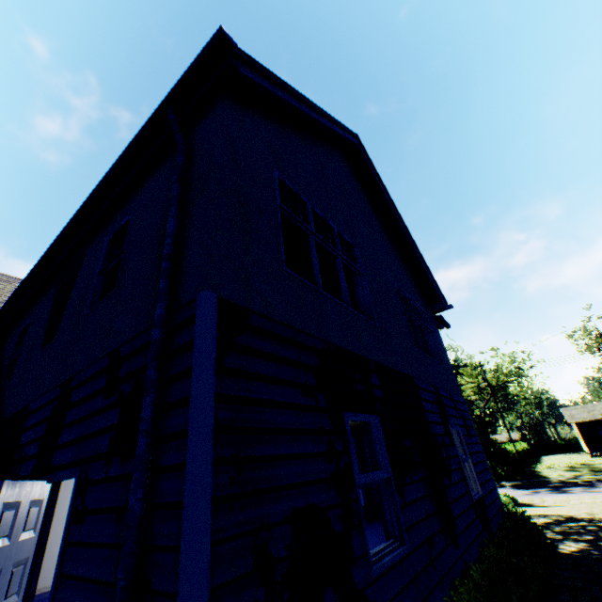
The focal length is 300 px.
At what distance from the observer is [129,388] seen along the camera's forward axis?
306cm

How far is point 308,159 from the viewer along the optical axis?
6.66 metres

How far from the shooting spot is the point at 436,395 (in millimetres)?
7562

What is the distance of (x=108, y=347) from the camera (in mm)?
3758

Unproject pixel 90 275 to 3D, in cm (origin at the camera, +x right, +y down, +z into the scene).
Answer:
(-378, -46, 541)

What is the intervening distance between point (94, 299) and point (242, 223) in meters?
3.10

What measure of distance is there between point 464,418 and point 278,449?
329 inches

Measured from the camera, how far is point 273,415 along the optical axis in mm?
2811

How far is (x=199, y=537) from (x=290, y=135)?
21.8ft

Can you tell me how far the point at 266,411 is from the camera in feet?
9.06

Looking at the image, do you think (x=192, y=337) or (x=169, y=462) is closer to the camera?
(x=169, y=462)

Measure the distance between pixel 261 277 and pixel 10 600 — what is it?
4057 millimetres

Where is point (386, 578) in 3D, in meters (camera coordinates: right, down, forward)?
(0.90, 2.95, 3.19)

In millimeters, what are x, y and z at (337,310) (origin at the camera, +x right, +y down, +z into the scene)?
(579, 158, 4816)

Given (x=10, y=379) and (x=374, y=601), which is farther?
(x=10, y=379)

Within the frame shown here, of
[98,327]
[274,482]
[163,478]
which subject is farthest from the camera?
[98,327]

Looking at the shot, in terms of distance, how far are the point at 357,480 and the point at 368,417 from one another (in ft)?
3.04

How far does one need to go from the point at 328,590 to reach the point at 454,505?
4.27m

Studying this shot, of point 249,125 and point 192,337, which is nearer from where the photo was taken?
point 192,337

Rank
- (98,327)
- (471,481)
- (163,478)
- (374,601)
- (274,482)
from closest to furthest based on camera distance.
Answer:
(163,478)
(274,482)
(374,601)
(98,327)
(471,481)

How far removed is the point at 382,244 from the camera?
9.31 m

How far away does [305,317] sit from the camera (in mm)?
3951

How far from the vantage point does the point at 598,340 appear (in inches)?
2343
